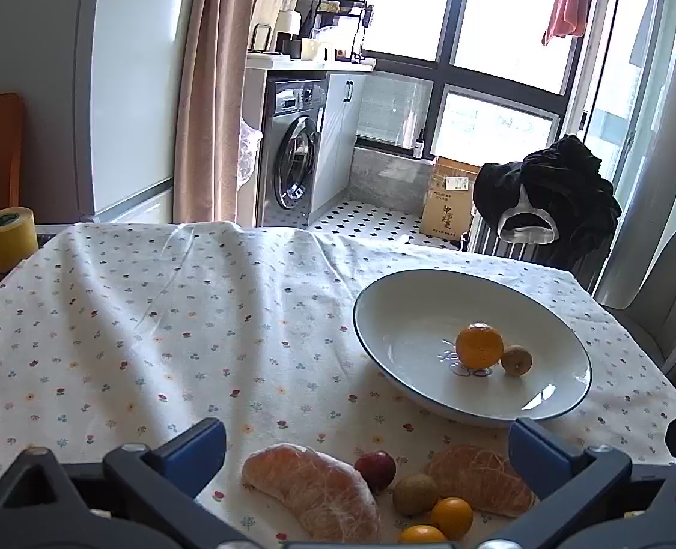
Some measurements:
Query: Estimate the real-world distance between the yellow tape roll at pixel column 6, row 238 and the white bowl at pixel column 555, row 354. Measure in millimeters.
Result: 582 mm.
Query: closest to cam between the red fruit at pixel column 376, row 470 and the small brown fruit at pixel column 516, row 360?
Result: The red fruit.
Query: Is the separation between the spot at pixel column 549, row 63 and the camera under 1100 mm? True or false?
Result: False.
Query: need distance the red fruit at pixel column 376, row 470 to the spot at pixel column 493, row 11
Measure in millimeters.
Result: 2829 mm.
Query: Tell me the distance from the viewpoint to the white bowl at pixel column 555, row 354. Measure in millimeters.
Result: 367 mm.
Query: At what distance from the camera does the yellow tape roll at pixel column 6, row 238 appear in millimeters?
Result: 400 mm.
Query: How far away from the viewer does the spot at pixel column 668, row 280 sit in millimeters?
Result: 1039 mm.
